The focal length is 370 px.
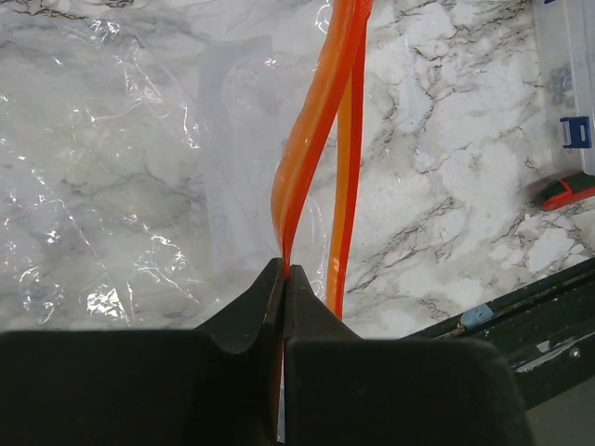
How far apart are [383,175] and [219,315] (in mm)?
238

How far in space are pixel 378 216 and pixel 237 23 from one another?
0.592ft

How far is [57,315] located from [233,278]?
12.8cm

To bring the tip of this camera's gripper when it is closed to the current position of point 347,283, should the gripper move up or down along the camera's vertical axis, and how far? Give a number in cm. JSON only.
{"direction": "down", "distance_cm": 3.0}

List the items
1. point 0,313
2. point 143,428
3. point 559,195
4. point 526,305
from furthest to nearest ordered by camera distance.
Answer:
point 526,305, point 559,195, point 0,313, point 143,428

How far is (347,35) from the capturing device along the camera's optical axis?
12.5 cm

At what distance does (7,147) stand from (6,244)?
0.07m

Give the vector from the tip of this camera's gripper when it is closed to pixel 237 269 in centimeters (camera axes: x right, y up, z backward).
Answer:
(-4.3, -1.5, -13.7)

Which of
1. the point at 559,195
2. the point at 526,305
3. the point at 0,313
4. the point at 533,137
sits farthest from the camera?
the point at 526,305

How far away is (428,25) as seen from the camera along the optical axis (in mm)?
283

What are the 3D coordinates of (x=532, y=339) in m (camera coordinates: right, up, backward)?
(0.250, -0.121, -0.388)

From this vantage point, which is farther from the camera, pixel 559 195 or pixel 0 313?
pixel 559 195

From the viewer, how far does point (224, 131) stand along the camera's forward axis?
26.2cm

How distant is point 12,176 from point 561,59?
16.44 inches

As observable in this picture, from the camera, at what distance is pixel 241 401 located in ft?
0.18

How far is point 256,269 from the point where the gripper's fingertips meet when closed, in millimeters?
145

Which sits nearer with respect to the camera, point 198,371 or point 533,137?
point 198,371

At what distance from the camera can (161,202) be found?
26.1 cm

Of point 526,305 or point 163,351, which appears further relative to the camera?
point 526,305

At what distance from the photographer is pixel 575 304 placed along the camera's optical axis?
393mm

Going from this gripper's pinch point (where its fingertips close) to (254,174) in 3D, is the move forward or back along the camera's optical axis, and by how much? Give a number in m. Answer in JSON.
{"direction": "forward", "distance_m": 0.124}

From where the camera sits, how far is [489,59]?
30.3 centimetres

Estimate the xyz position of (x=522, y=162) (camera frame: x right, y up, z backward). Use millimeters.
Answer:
(206, 61, -334)

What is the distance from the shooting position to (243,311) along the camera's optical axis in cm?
9.2

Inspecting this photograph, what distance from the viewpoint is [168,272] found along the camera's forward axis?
27.3cm

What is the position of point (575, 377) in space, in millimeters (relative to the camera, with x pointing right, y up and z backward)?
(315, -172, -413)

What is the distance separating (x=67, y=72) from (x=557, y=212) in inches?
17.00
